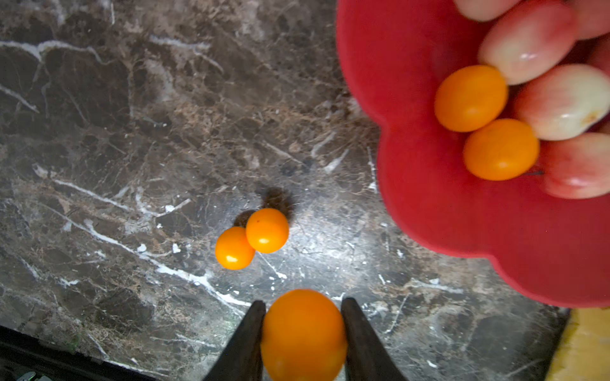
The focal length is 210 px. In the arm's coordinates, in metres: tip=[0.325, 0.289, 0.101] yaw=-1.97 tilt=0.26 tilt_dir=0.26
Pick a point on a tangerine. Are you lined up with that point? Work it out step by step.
Tangerine: pixel (303, 333)
Where the gripper would land: (305, 311)
Offset right in the image ≈ 0.002 m
Offset up in the image ≈ 0.010 m (as if seen from straight overhead; perspective puts the point's pixel below the landing spot)
Image right, in the arm's axes = (cos(yaw), sin(yaw)) = (cos(-1.97), sin(-1.97)) = (-0.389, -0.921)
Image up, in the arm's axes = (-sin(yaw), cos(yaw)) = (0.921, -0.389)
Move = offset right × image right + offset up × image up = 0.002 × (-0.389, -0.921) + 0.010 × (0.921, -0.389) = (0.008, -0.006) m
Goal = tip + move = (0.325, 0.289) + (0.008, -0.006) = (0.333, 0.283) m
Length of the move = √(0.008² + (-0.006)²) = 0.010 m
Lined up (within 0.02 m)? 0.010 < 0.02, so yes
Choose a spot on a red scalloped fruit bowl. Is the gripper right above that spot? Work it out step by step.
Red scalloped fruit bowl: pixel (430, 197)
Where the gripper would land: (305, 311)
Offset right in the image ≈ 0.064 m
Offset up in the image ≈ 0.038 m
Image right, in the arm's axes = (cos(yaw), sin(yaw)) = (cos(-1.97), sin(-1.97)) = (-0.389, -0.921)
Image up, in the arm's axes = (-sin(yaw), cos(yaw)) = (0.921, -0.389)
Move = offset right × image right + offset up × image up = 0.064 × (-0.389, -0.921) + 0.038 × (0.921, -0.389) = (0.010, -0.074) m
Goal = tip + move = (0.325, 0.289) + (0.010, -0.074) = (0.335, 0.215) m
Length of the move = √(0.010² + (-0.074)²) = 0.075 m
Lined up (within 0.02 m)? 0.075 ≥ 0.02, so no
